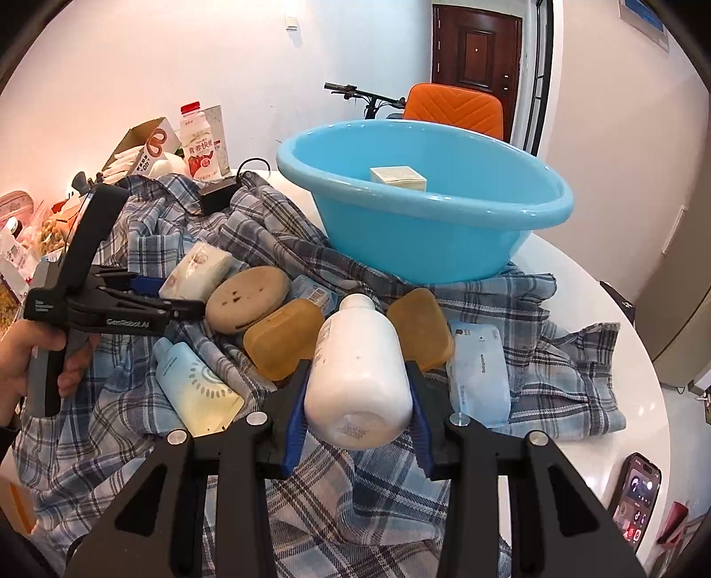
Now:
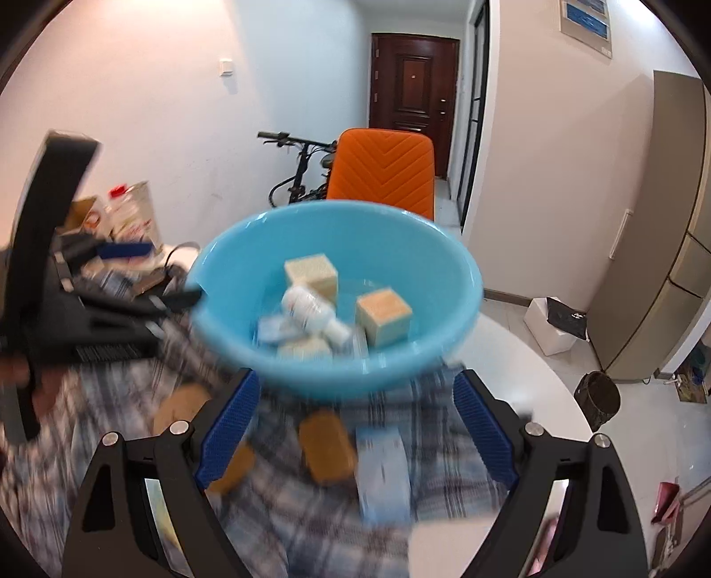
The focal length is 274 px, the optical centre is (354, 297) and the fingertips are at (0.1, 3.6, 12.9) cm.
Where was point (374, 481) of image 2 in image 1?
[472, 369]
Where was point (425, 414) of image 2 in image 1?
[520, 313]
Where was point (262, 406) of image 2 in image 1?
[347, 284]
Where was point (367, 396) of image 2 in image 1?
[463, 284]
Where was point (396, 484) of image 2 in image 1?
[496, 376]
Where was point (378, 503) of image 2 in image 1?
[477, 395]
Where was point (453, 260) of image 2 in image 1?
[543, 177]
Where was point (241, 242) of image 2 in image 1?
[325, 140]
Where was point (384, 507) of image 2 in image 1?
[483, 401]
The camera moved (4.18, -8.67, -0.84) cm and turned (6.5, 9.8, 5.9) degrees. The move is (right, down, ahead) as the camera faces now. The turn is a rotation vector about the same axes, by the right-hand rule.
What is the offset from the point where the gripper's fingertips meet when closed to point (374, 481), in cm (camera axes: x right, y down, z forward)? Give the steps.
Match in image 1: (472, 369)
Lens distortion: too large to triangulate
Depth by eye ≈ 18.6 cm
Right of the camera ≈ 1.6 cm
Down from the camera ≈ 15.0 cm
From the fingertips = (right, down, depth) - fingertips = (1.6, 15.0, 18.6) - (0.1, 3.6, 12.9) = (1.5, 11.4, 5.7) cm
Between the fingers? no
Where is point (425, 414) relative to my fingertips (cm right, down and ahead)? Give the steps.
Match in image 1: (520, 313)
Lens distortion: too large to triangulate
Depth by eye ≈ 23.8 cm
Right of the camera ≈ 6.8 cm
Down from the camera ≈ 11.2 cm
From the fingertips = (right, down, depth) - fingertips = (6.8, 11.2, 23.8) - (0.1, 3.6, 12.9) = (6.7, 7.6, 10.9) cm
Between the fingers? no
